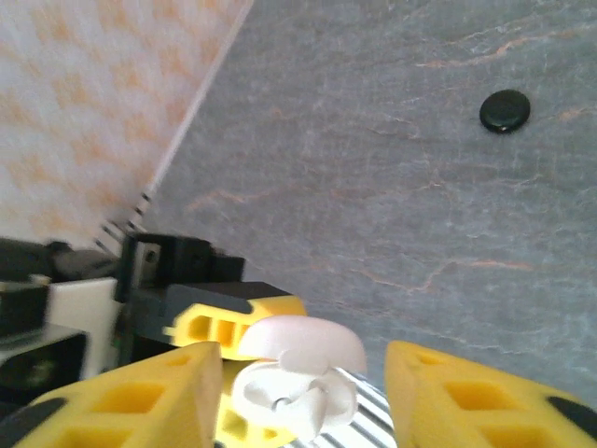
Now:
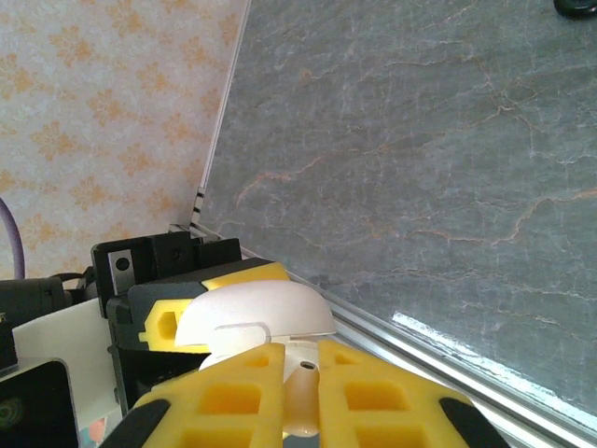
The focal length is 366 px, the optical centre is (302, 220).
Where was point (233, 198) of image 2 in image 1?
[182, 207]
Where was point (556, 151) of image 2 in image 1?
[466, 226]
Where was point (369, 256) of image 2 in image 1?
[304, 284]
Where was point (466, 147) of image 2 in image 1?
[401, 207]
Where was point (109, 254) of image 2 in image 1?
moved
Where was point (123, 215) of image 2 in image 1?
[59, 200]
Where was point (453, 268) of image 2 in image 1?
[374, 306]
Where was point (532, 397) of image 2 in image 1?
hidden
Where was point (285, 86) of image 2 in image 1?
[255, 117]
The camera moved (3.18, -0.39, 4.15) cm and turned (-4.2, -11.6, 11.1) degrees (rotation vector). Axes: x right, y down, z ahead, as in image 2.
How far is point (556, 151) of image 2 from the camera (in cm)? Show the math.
Match in image 1: (466, 226)
Lens distortion: small
Without the rotation = (466, 226) rotated by (4.2, 11.6, -11.1) degrees = (561, 155)
Shift in x = 561 − 556 = 5 px, too small to triangulate
Estimated depth ≈ 31.0 cm
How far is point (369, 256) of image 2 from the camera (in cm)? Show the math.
Match in image 1: (304, 284)
Lens distortion: small
Without the rotation = (304, 284) rotated by (4.2, 11.6, -11.1) degrees = (388, 249)
Shift in x = 388 − 369 = 19 px
Pixels from centre = 388 − 302 = 86 px
Depth = (focal length × move right − pixels from centre × move ahead) ÷ shift = (366 × 3.18 − 86 × 4.15) ÷ 19 = (1163.88 − 356.9) ÷ 19 = 806.98 ÷ 19 = 42.5 cm
